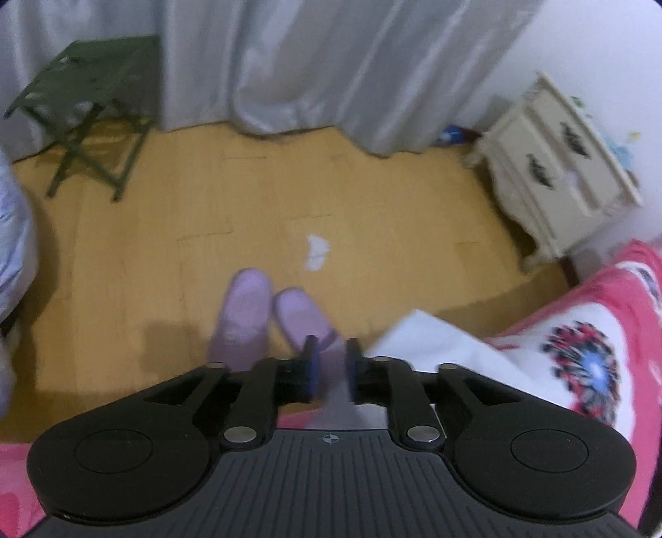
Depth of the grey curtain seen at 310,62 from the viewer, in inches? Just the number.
26.1
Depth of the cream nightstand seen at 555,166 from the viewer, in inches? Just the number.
30.7
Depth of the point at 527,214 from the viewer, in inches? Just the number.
35.7
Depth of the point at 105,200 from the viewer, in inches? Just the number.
21.9
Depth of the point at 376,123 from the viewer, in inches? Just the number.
32.2
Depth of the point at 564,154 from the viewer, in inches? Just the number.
29.2
